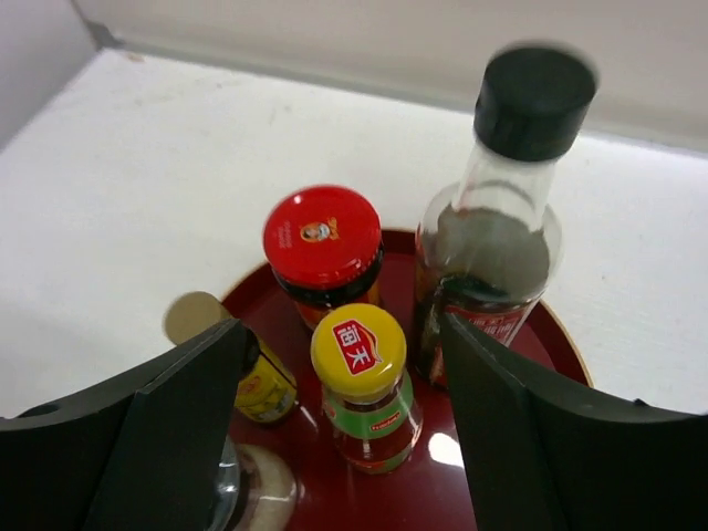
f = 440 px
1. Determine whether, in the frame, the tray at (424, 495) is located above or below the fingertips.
The tray at (424, 495) appears below the fingertips in the frame.
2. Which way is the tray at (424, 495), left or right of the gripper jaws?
For the tray at (424, 495), it's right.
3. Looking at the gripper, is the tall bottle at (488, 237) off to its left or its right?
Should be right.
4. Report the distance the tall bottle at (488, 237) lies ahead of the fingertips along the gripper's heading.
1.5 in or so.
